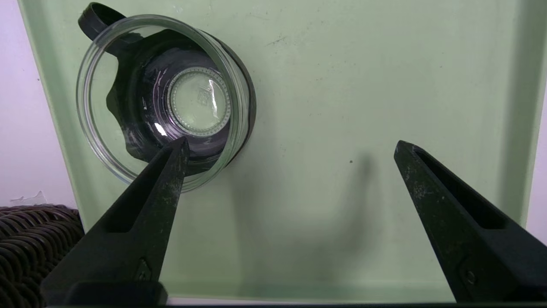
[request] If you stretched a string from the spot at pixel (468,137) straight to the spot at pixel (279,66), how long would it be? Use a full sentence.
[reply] Measured point to point, the spot at pixel (468,137) and the spot at pixel (279,66) are 10.9 cm apart.
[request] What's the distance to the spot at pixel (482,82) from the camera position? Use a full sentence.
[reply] The spot at pixel (482,82) appears at a camera distance of 14.1 cm.
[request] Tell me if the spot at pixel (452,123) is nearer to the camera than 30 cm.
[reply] Yes.
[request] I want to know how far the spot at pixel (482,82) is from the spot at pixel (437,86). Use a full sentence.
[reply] Measured point to point, the spot at pixel (482,82) and the spot at pixel (437,86) are 2.2 cm apart.
